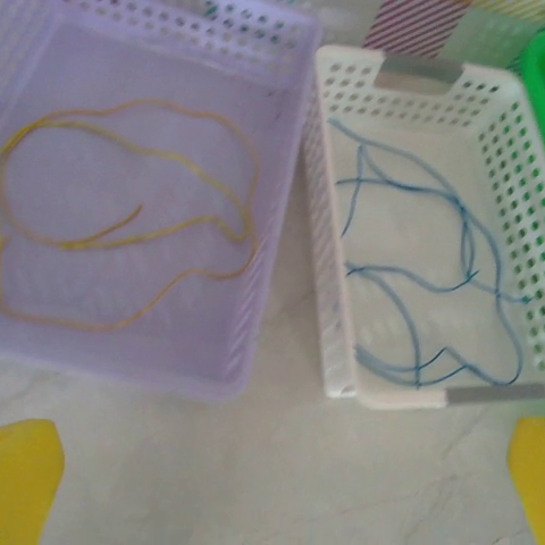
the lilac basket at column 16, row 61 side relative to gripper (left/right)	left
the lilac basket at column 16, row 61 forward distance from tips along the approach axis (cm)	34.9
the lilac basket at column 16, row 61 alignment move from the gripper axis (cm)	left: 22.5, up: 7.0
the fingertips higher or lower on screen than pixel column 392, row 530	higher
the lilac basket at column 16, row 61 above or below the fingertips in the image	above
